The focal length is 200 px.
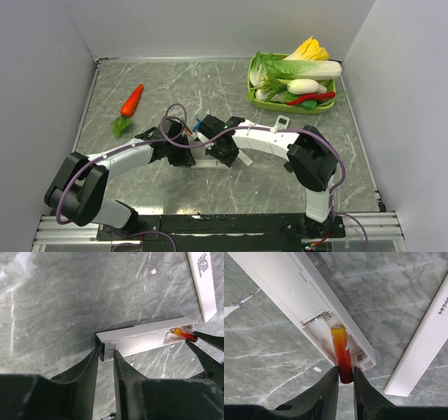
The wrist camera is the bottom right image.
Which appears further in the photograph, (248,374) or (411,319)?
(248,374)

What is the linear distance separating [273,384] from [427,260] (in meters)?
0.173

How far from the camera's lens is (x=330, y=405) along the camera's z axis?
98mm

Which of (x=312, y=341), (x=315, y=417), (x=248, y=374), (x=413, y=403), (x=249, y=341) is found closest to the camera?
(x=315, y=417)

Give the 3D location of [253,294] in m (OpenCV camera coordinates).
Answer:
(-0.058, -0.029, 0.142)

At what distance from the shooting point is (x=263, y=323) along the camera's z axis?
15.6 cm

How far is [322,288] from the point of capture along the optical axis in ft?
0.377

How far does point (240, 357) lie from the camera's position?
0.178m

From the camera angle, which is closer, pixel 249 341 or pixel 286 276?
pixel 286 276

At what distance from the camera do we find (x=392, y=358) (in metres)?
0.175

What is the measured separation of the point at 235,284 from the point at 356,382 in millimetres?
106

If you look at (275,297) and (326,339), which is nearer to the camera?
(275,297)

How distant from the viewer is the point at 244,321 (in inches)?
6.13

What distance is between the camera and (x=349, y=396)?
20.8 centimetres

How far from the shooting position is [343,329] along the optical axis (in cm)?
12.8

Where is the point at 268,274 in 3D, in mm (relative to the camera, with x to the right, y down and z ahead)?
(-36, -33, 109)

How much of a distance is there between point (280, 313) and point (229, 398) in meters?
0.126

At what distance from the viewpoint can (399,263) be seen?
12.6cm

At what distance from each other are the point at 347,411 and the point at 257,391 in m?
0.102

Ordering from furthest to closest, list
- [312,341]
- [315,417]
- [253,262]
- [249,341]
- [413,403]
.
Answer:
[413,403]
[249,341]
[312,341]
[253,262]
[315,417]

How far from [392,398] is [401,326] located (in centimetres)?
9.5

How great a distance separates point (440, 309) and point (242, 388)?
0.644 ft

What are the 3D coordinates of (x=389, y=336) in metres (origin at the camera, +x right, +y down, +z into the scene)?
(0.045, 0.001, 0.160)
